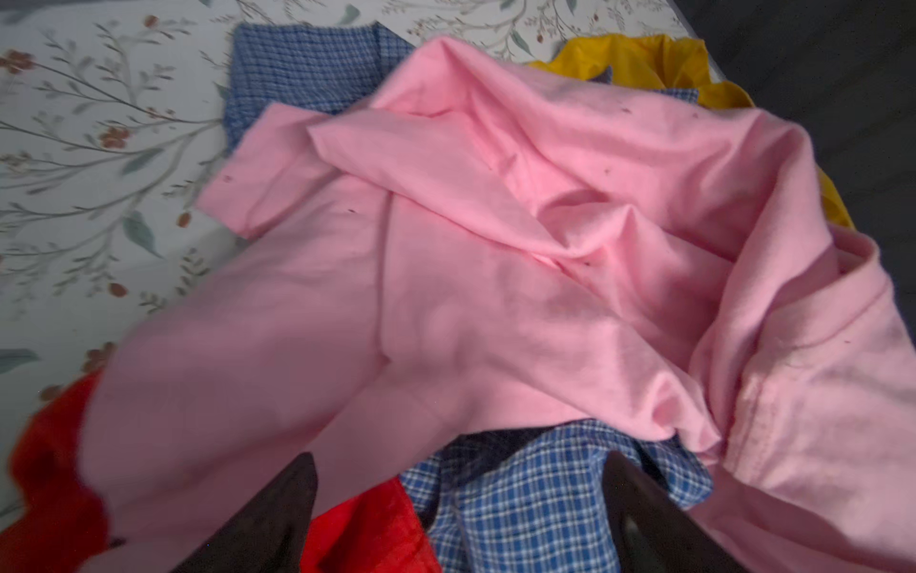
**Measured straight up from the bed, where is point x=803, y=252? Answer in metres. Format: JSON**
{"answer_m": 0.112}

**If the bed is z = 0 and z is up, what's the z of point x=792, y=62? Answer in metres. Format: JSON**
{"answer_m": 0.023}

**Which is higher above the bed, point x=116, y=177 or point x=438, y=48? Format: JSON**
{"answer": "point x=438, y=48"}

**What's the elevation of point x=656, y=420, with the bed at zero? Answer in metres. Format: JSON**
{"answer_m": 0.089}

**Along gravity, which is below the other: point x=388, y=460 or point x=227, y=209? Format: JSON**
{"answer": "point x=227, y=209"}

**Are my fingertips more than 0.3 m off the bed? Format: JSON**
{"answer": false}

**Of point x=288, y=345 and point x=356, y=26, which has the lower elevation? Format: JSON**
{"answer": "point x=356, y=26"}

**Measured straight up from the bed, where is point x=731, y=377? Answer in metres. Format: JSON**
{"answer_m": 0.095}

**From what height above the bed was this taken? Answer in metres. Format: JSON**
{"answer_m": 0.214}

